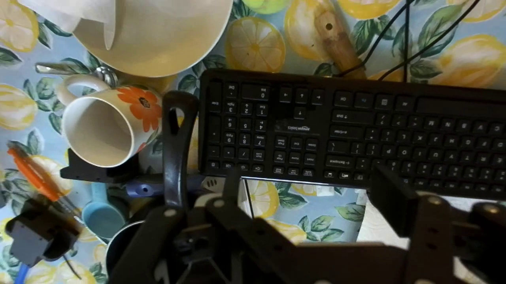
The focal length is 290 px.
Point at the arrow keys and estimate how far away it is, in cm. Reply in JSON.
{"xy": [301, 98], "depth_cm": 34.4}
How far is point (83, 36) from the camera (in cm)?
35.5
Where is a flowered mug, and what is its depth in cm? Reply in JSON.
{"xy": [106, 118], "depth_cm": 36.8}
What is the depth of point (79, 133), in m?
0.334
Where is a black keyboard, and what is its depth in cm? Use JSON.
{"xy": [348, 129], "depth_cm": 35.1}
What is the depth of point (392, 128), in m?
0.350
